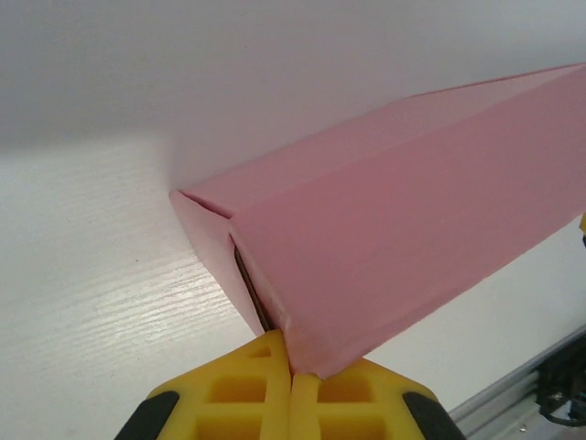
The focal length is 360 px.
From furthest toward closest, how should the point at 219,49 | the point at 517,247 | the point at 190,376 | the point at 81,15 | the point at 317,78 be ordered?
1. the point at 317,78
2. the point at 219,49
3. the point at 81,15
4. the point at 517,247
5. the point at 190,376

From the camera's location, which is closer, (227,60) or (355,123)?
(227,60)

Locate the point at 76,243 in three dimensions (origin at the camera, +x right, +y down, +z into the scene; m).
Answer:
(-0.091, 0.010, 0.152)

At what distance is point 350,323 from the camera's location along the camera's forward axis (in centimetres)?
8.0

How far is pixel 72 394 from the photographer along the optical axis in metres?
0.161

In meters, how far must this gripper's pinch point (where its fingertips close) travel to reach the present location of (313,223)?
0.034

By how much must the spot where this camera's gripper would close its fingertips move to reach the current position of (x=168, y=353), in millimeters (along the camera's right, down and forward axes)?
(-63, 32, 85)

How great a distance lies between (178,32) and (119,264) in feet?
0.342

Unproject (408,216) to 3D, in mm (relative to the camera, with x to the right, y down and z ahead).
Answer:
(33, -1, 98)

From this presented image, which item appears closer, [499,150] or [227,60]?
[499,150]

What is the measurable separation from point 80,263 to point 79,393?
0.061 meters

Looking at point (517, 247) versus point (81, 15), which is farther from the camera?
point (81, 15)

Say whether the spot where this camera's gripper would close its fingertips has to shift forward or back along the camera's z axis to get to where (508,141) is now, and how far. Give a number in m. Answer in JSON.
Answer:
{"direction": "forward", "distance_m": 0.024}

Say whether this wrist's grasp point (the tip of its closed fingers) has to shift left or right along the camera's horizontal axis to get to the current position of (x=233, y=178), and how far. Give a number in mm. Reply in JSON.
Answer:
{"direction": "left", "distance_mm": 27}

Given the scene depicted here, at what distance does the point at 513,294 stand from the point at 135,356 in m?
0.307

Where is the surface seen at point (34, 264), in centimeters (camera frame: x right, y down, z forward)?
(-10.5, 1.8, 14.6)

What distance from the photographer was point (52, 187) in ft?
0.471

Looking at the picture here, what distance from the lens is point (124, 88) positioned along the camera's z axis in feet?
0.485

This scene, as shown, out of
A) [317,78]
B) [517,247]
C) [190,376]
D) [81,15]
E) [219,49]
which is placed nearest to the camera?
[190,376]

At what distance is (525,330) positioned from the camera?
13.46 inches

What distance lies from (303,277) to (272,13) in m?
0.140

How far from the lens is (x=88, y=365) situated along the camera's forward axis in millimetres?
161

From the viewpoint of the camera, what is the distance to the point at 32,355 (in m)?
0.150

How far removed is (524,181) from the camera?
109mm

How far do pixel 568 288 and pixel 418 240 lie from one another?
0.371 m

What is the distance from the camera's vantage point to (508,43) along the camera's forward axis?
25.4 centimetres

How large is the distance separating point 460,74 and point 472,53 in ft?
0.059
